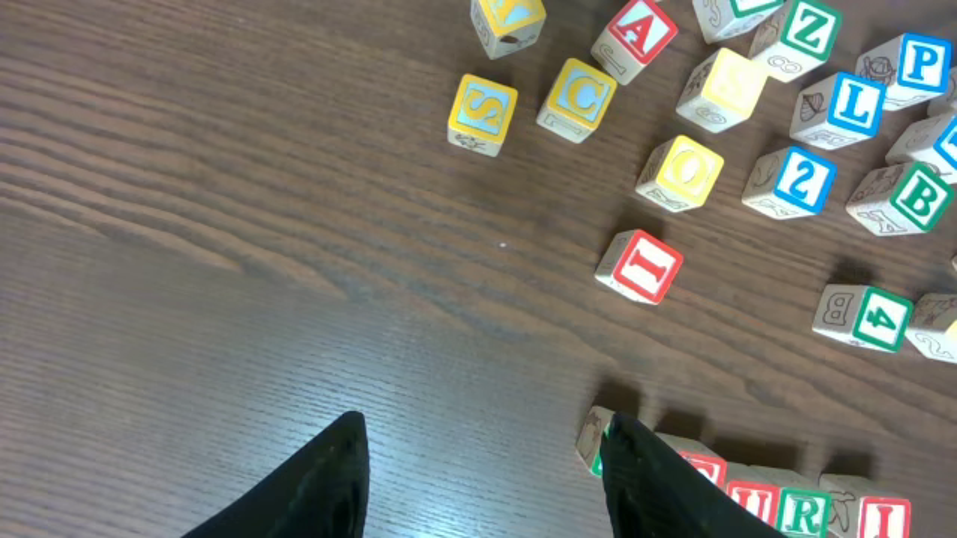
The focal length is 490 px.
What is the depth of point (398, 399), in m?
0.275
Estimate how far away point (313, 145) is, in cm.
27.1
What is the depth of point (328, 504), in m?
0.073
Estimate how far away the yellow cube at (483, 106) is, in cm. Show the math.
True size ~ 3.5 cm
Edges: (470, 148), (491, 82)
Size in pixels = sqrt((491 - 470)**2 + (148 - 82)**2) = 69 px
Depth = focal length * true size / size in pixels = 490 * 3.5 / 69 = 24.9 cm
